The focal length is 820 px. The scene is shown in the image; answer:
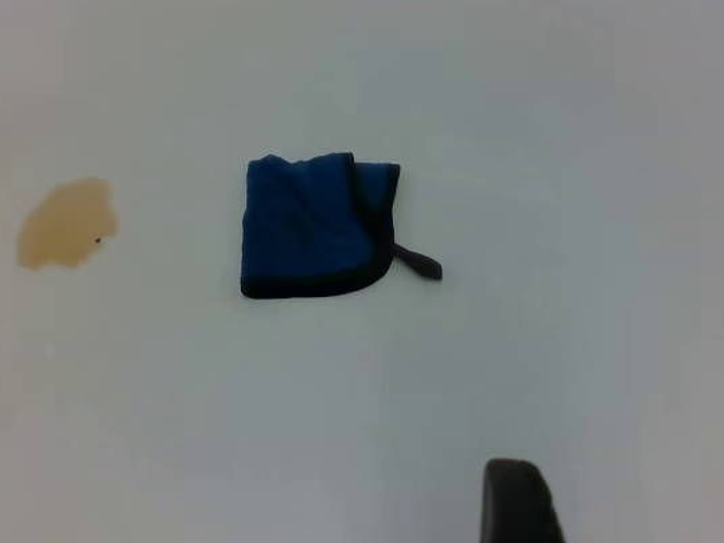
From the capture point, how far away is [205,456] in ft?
1.596

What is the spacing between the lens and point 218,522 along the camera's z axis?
46.3 cm

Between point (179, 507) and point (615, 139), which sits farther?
point (615, 139)

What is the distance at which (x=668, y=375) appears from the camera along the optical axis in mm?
506

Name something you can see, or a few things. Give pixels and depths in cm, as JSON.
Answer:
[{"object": "rag", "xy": [316, 226], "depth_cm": 57.9}]

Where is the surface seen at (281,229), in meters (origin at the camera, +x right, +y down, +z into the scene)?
(-0.057, -0.030, 0.578)

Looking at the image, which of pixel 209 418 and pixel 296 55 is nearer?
pixel 209 418

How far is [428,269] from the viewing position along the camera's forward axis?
1.832ft

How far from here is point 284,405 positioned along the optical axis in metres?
0.504

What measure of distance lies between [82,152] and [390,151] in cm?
23.9

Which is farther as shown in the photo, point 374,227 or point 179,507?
point 374,227

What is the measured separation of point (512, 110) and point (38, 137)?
0.373 m

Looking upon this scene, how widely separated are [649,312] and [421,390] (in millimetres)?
158

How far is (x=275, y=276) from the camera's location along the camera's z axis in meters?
0.557

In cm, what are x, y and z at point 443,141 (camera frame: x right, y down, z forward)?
(6.2, -9.9, 63.0)

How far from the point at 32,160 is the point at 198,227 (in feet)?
0.502

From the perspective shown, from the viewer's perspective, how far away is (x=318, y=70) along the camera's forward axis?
68.4 centimetres

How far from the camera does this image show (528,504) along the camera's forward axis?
112 mm
